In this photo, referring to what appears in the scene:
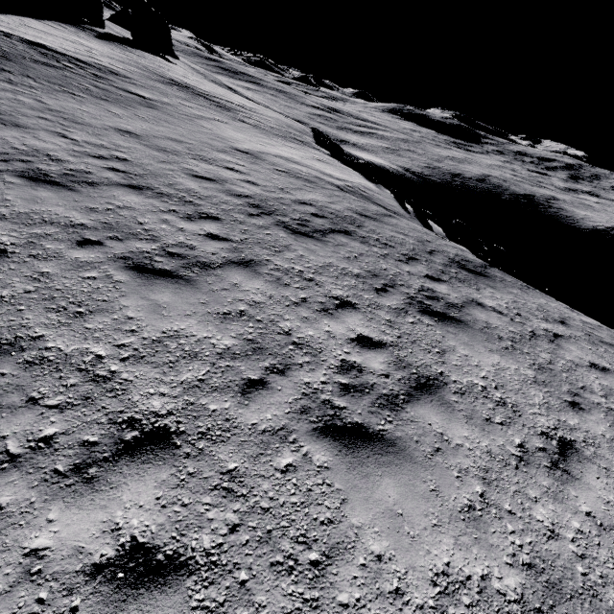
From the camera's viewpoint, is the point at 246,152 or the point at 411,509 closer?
the point at 411,509

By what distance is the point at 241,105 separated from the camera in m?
27.1

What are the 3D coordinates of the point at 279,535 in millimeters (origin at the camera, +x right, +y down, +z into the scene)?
(-248, 2077, 2787)

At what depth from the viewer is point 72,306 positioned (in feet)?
13.9

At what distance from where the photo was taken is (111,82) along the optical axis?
16.9 metres

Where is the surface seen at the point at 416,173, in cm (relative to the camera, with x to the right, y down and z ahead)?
(2686, -3272, 7506)

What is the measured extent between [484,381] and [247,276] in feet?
15.5

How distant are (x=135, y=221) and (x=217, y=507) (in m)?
5.90

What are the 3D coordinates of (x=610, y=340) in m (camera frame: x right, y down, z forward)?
(8.75, 0.95, 8.85)

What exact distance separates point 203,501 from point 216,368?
1582mm

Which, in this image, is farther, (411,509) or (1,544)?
(411,509)

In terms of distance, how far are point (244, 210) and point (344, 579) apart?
8.09m

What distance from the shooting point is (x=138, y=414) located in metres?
3.30

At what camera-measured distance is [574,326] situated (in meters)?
8.72

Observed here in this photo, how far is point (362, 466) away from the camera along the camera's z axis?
11.6 ft

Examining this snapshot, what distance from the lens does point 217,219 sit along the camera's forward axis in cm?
768

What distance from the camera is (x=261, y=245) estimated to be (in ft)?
23.7

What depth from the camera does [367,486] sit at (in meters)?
3.36

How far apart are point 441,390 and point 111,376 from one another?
4.66 metres

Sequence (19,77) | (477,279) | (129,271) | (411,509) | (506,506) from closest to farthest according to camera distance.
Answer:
(411,509) → (506,506) → (129,271) → (477,279) → (19,77)

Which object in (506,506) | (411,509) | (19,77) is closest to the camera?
(411,509)

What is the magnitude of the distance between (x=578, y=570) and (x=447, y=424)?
5.97 feet

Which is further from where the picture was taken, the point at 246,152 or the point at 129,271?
the point at 246,152
